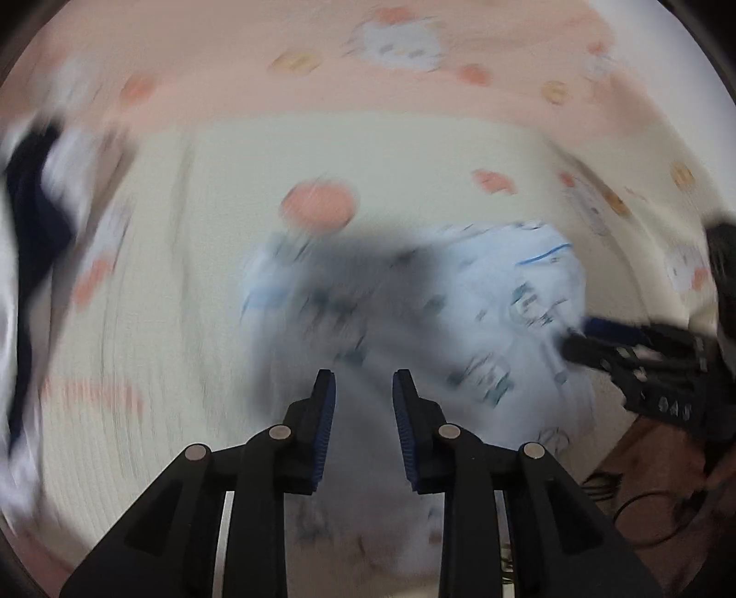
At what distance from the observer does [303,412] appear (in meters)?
0.094

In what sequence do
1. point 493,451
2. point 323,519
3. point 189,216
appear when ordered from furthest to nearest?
point 189,216, point 323,519, point 493,451

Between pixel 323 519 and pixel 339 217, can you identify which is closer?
pixel 323 519

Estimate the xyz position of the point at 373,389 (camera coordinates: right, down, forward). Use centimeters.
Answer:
(0.4, 4.9, 16.4)

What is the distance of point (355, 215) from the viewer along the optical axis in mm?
224

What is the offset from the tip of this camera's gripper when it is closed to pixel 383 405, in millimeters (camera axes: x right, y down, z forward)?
(10, 23, 29)

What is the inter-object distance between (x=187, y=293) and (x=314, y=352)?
0.344 feet

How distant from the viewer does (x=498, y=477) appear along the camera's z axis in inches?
2.58

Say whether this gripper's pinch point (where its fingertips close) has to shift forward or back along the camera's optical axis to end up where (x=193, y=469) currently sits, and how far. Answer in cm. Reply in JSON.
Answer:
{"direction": "back", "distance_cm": 7.1}

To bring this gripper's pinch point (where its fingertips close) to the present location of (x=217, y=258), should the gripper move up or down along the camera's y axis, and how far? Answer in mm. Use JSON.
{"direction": "up", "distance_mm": 71}

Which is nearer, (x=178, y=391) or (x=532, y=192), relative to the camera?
(x=178, y=391)

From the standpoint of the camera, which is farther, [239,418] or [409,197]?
[409,197]

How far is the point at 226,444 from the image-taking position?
145mm

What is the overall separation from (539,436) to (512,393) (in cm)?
4.0

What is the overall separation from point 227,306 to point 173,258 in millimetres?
69

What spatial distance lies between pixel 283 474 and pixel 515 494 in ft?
0.218

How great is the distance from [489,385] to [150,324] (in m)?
0.236

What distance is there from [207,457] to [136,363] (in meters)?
0.144

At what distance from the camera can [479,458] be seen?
0.067 m

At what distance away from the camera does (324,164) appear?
0.794 ft

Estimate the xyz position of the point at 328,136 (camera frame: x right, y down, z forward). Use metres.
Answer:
(-0.041, -0.180, 0.260)

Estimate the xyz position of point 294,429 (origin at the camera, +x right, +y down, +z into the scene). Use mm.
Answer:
(-23, 39, 83)

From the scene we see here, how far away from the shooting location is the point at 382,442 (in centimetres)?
15.3

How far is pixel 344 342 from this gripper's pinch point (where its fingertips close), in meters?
0.049

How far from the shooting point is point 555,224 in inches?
10.37

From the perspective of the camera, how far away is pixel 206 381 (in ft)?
0.520

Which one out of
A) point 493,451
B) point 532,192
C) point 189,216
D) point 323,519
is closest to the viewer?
point 493,451
